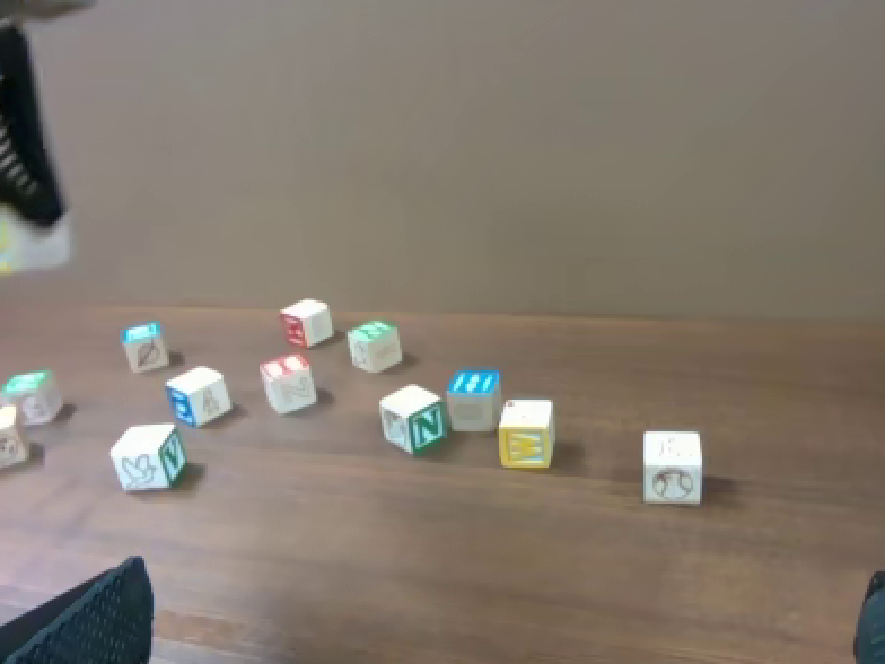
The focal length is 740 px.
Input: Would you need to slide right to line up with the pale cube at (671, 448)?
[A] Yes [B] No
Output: [A] Yes
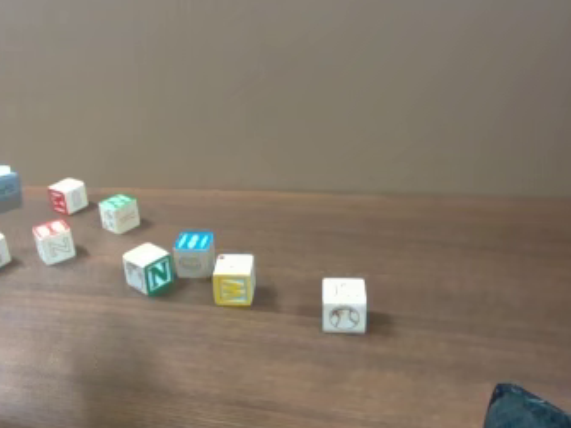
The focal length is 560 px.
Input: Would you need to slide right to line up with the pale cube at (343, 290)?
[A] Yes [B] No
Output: [A] Yes
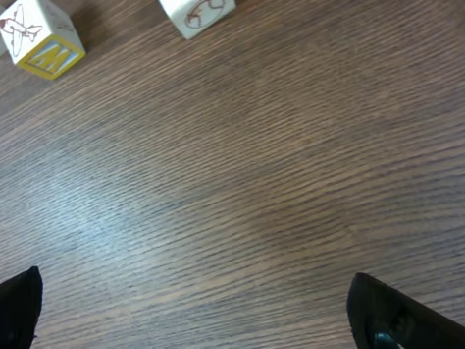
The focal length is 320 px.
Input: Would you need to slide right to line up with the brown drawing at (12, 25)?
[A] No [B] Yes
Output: [A] No
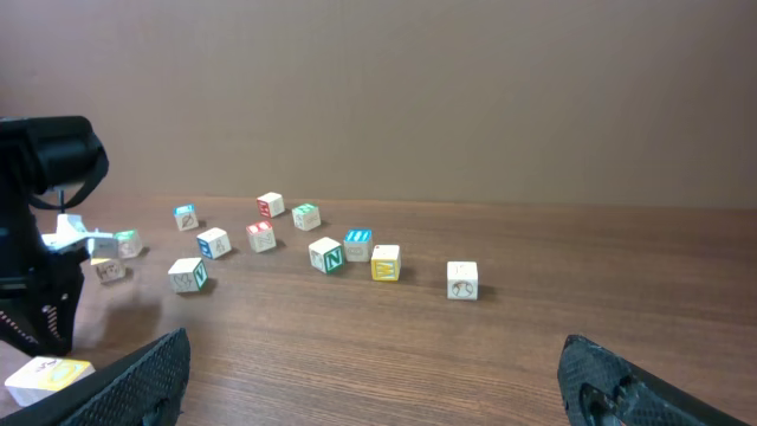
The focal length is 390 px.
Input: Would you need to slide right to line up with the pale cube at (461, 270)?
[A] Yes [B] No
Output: [A] Yes
